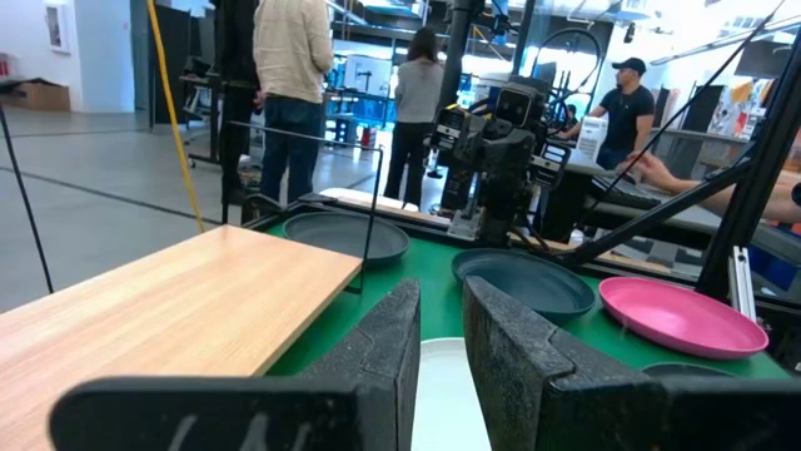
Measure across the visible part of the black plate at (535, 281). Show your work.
Actual size ~ 19.8 cm
Opposite edges: (463, 253), (590, 309)
Size in the image = sqrt((590 - 463)**2 + (309 - 253)**2) = 139 px
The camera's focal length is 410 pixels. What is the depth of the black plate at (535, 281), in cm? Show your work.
Distance from the camera = focal length * actual size / size in the image = 410 * 19.8 / 139 = 58.4 cm
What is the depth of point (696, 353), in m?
0.476
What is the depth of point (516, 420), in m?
0.068
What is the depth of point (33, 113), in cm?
528.7
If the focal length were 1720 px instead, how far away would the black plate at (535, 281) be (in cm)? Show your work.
Distance from the camera = focal length * actual size / size in the image = 1720 * 19.8 / 139 = 245.0 cm
